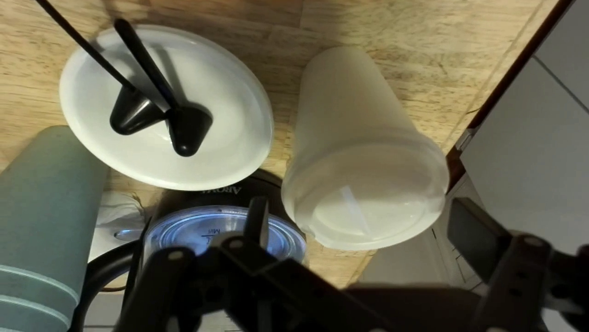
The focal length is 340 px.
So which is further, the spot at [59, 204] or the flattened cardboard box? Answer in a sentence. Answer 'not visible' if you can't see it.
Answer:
not visible
Say which is more distant from the camera: the spot at [53, 273] or the spot at [537, 284]. Answer in a sentence.
Answer:
The more distant is the spot at [53, 273].
Give the pixel coordinates of the white paper cup. Answer 'not visible' if you can't see it.
Answer:
[345, 97]
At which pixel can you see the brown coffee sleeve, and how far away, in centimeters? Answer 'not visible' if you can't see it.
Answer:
not visible
